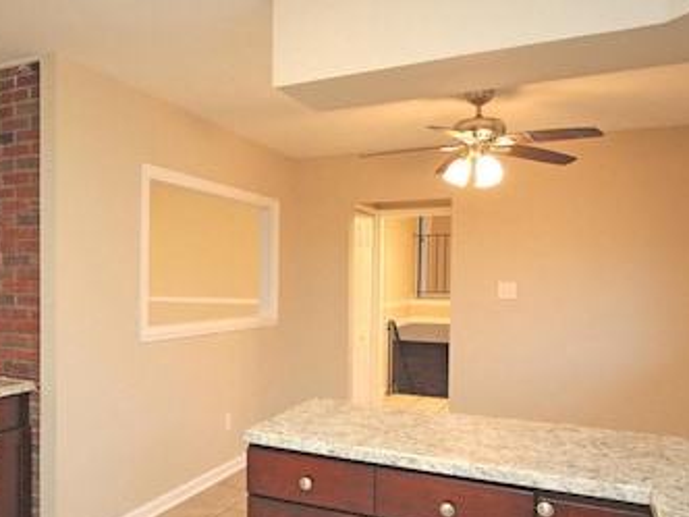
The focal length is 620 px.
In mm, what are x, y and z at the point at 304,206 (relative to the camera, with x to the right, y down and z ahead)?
(-383, -442, 5465)

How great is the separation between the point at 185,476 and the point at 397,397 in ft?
13.0

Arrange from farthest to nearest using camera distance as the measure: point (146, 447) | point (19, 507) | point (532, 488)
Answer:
1. point (146, 447)
2. point (19, 507)
3. point (532, 488)

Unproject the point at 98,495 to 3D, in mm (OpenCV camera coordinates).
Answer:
(-1304, 1258, 3029)

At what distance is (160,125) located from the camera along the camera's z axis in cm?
362

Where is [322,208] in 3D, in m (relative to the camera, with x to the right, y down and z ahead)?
(-0.22, -0.42, 5.41)

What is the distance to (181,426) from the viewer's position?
3.78 metres

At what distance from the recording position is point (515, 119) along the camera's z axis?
14.1 ft

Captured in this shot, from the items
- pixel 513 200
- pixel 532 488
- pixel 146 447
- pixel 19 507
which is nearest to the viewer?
pixel 532 488

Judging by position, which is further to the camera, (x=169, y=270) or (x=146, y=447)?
(x=169, y=270)

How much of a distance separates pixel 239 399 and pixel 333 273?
1397 millimetres

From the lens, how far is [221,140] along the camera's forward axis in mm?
4278

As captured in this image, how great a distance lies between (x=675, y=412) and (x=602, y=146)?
1855 mm

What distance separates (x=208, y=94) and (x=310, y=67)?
149cm

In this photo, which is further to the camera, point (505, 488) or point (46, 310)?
point (46, 310)

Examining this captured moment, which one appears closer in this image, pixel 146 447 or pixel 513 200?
pixel 146 447

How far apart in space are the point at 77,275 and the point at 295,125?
1965 millimetres

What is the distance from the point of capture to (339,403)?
247 centimetres

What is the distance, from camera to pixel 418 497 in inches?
73.3

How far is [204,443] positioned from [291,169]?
247 centimetres

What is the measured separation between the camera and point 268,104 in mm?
3817

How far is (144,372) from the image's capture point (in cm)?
341

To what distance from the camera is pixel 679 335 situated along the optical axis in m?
4.53
